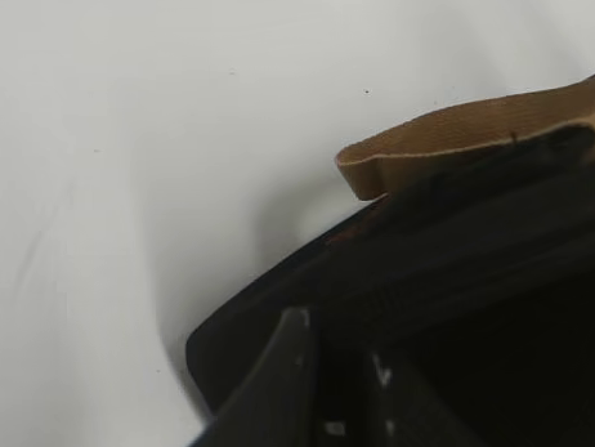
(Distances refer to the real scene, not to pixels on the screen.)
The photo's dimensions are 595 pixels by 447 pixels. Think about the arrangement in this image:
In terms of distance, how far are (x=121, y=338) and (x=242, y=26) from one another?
7.70 inches

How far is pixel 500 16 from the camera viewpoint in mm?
494

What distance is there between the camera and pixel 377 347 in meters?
0.101

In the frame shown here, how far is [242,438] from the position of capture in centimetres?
7.8

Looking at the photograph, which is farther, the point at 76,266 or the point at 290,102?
the point at 290,102

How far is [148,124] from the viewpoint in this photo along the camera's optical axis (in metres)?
0.306

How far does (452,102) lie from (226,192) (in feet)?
0.621

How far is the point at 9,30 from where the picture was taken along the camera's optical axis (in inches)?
11.61

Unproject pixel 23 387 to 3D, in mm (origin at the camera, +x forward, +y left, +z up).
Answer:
(235, 97, -58)

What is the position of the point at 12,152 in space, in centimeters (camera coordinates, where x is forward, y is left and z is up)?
(27.0, 11.9, 3.0)

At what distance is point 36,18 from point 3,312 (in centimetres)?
14.5

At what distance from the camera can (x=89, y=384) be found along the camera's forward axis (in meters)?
0.245

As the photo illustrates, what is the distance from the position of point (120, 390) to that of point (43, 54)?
6.23 inches

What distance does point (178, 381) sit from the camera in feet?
0.850

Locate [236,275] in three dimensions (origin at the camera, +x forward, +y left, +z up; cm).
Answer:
(29.1, 2.8, -2.3)

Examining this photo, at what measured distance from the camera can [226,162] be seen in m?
0.316

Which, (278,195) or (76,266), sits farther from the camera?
(278,195)

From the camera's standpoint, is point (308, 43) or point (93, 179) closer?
point (93, 179)

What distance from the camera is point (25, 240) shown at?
0.842 feet

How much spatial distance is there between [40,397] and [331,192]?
16.9 cm
